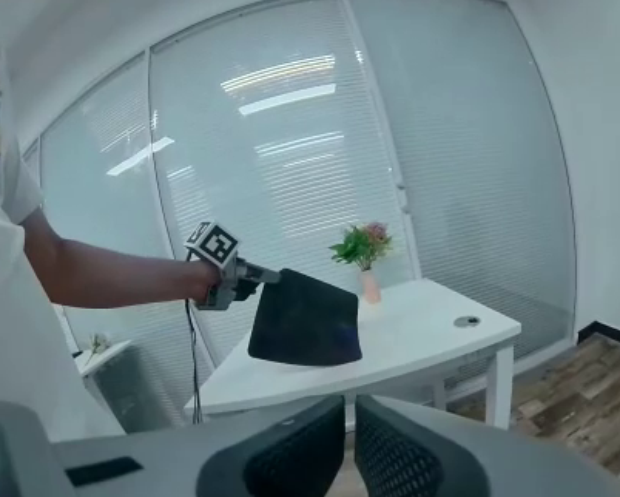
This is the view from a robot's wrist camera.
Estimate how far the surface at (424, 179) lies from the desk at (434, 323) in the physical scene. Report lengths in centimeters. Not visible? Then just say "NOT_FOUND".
approx. 71.0cm
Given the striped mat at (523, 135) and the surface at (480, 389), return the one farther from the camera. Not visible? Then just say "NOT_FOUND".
NOT_FOUND
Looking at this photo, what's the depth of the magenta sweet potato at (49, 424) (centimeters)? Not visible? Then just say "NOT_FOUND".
NOT_FOUND
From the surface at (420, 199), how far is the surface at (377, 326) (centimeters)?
approx. 65.0cm
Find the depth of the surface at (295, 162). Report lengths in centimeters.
approx. 104.6cm
